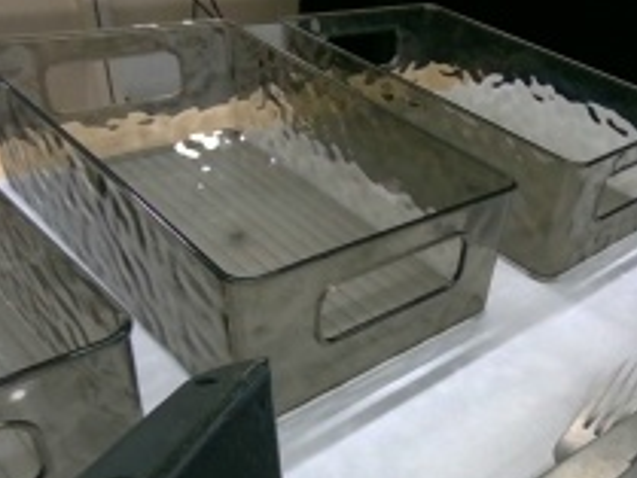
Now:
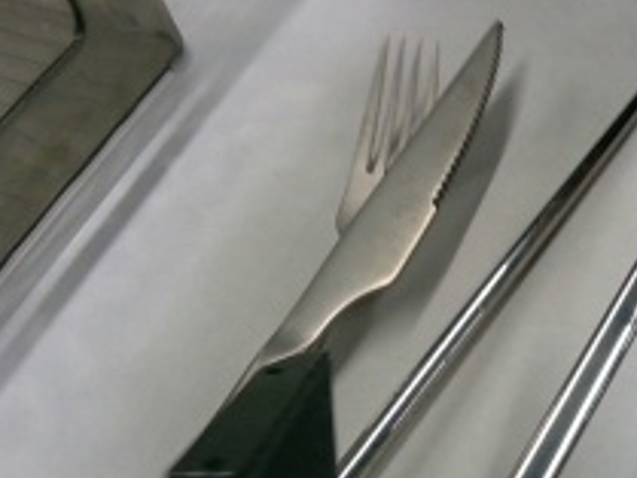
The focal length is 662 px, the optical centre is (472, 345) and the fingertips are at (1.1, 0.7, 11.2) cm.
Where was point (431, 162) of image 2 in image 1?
[633, 438]
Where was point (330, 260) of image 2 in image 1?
[556, 467]
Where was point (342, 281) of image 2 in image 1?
out of view
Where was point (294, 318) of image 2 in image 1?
out of view
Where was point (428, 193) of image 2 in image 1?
[627, 454]
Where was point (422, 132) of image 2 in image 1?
[630, 419]
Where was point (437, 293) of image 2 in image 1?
out of view
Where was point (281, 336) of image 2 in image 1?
out of view
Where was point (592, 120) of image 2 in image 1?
out of view
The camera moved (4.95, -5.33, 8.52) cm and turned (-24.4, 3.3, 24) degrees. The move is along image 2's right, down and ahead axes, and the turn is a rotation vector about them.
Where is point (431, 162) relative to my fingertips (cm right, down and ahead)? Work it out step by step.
In image 1: (633, 438)
Lens distortion: small
Without the rotation = (633, 438) rotated by (24.4, -3.3, -24) degrees = (565, 89)
Disparity in x = 565 - 431 = 134 px
Pixels from centre = 565 - 472 = 93 px
Depth = (focal length × move right - pixels from centre × move ahead) / disparity = (662 × 4.95 - 93 × 8.52) / 134 = (3276.9 - 792.36) / 134 = 2484.54 / 134 = 18.5 cm
Right of the camera = (x - centre x) × depth / focal length = (431 - 472) × 18.5 / 662 = -1.1 cm
Down from the camera = (y - centre y) × depth / focal length = (162 - 345) × 18.5 / 662 = -5.1 cm
From the fingertips = (right, down, depth) - fingertips = (-1.1, -5.1, 18.5) - (1.1, 0.7, 11.2) = (-2.2, -5.8, 7.3) cm
Would closing now pinch that exact spot? no
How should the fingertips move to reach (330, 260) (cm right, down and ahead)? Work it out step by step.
In image 1: (556, 467)
Lens distortion: small
Without the rotation = (556, 467) rotated by (24.4, -3.3, -24) degrees = (503, 151)
Disparity in x = 503 - 330 = 173 px
Pixels from centre = 503 - 472 = 31 px
Depth = (focal length × move right - pixels from centre × move ahead) / disparity = (662 × 4.95 - 31 × 8.52) / 173 = (3276.9 - 264.12) / 173 = 3012.78 / 173 = 17.4 cm
Right of the camera = (x - centre x) × depth / focal length = (330 - 472) × 17.4 / 662 = -3.7 cm
Down from the camera = (y - centre y) × depth / focal length = (260 - 345) × 17.4 / 662 = -2.2 cm
From the fingertips = (right, down, depth) - fingertips = (-3.7, -2.2, 17.4) - (1.1, 0.7, 11.2) = (-4.8, -2.9, 6.2) cm
Would closing now pinch that exact spot? no
